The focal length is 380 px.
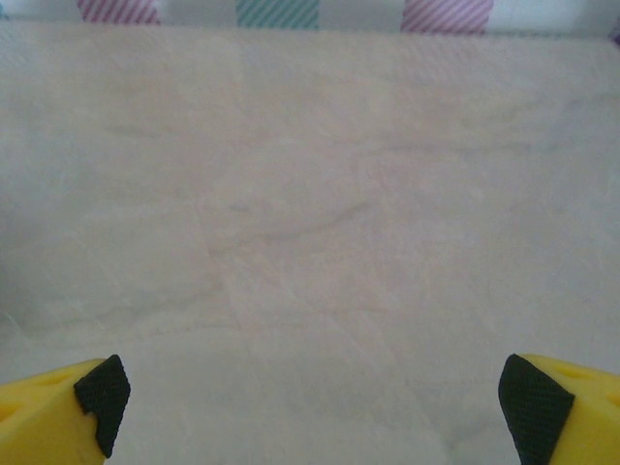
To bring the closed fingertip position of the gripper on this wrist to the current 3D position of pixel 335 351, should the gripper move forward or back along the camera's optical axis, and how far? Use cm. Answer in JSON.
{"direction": "forward", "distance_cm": 7.4}

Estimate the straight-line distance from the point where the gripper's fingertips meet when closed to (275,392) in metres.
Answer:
0.07

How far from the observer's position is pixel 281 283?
18.9 centimetres

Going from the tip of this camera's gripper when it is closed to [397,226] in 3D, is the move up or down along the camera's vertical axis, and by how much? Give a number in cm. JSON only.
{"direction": "up", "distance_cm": 3.9}

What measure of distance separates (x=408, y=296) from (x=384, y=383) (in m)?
0.04

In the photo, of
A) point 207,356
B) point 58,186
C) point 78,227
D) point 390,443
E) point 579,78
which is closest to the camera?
point 390,443

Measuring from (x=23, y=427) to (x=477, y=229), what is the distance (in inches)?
8.23

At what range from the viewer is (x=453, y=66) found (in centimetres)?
33.2

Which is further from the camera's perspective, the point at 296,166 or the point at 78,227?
the point at 296,166

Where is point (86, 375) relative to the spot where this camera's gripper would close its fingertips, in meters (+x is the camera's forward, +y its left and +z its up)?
(-0.013, 0.048, 0.005)

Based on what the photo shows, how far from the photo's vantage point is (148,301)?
0.18m

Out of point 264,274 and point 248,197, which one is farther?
point 248,197

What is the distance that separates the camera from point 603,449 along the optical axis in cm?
6.3

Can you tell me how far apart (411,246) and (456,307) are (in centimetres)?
4.0

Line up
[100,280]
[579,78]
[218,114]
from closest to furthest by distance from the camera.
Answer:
[100,280] → [218,114] → [579,78]

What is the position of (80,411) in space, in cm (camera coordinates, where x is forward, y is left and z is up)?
(7.8, 4.6, -3.7)

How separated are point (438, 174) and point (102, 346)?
0.21m

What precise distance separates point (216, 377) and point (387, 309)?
8.2cm

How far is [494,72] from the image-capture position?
1.069ft

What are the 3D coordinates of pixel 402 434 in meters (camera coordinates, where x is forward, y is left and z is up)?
(0.145, -0.037, -0.077)

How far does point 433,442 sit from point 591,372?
0.08 metres

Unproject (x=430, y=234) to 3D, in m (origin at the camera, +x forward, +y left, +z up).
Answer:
(0.209, -0.069, -0.001)

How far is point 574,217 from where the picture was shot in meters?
0.22

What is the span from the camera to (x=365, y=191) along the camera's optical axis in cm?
23.1

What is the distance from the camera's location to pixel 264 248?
0.20 meters

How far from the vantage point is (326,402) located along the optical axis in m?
0.15

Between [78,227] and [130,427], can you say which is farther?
[78,227]
